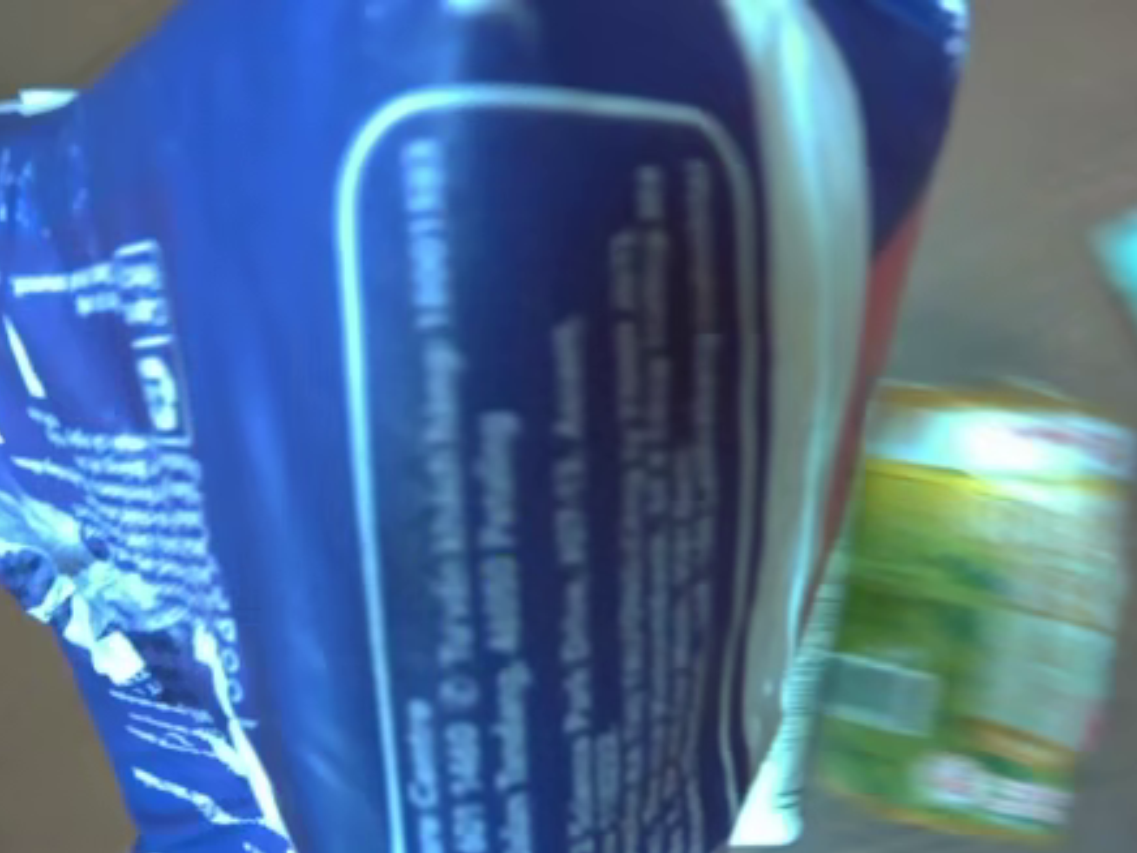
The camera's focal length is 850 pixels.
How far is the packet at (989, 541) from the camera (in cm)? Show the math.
Real span ≈ 12.4 cm
Endpoints: (947, 827), (1012, 386)
Apparent span = √((1012 − 947)² + (827 − 386)²) = 446 px
Depth = focal length × real span ÷ apparent span = 850 × 12.4 ÷ 446 = 23.6 cm
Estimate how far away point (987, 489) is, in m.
0.235
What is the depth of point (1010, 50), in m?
0.277
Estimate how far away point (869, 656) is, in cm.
25.0
